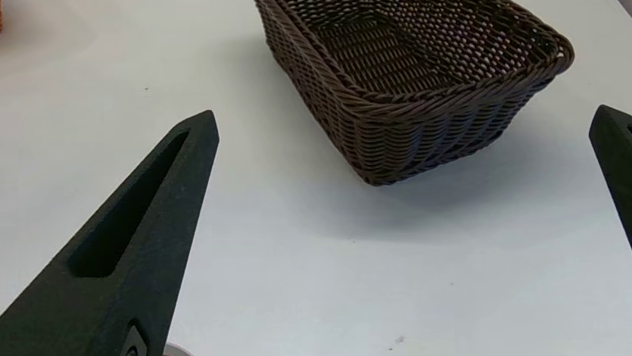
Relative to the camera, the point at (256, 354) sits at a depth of 31.6 centimeters.
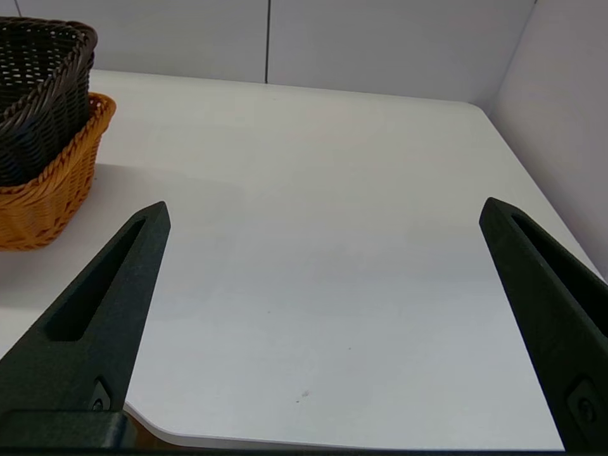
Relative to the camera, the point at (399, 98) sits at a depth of 81.0 centimeters.
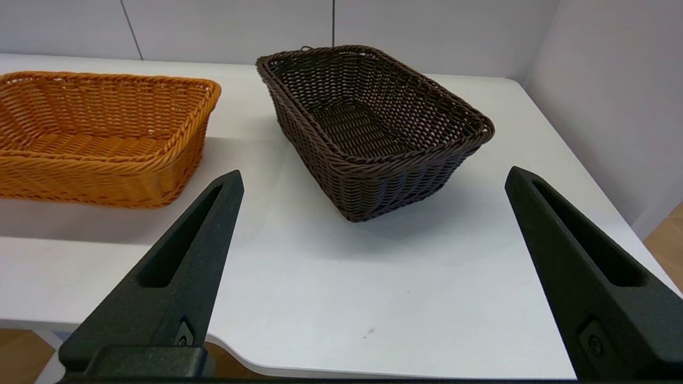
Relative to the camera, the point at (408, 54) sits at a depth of 71.1 centimeters.
